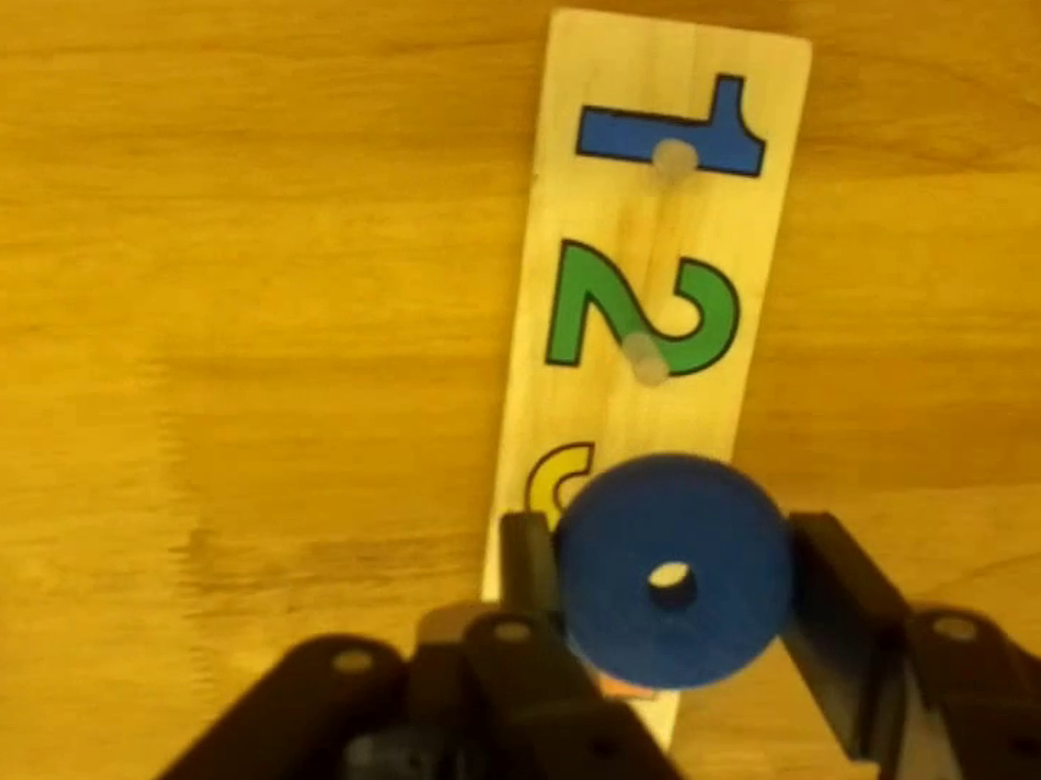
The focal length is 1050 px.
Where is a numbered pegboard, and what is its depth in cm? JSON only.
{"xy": [653, 224], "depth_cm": 23.5}
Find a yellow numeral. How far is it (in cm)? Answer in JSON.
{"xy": [542, 486], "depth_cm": 25.7}
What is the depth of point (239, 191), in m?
0.232
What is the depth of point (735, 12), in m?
0.220
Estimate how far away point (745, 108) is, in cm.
22.6
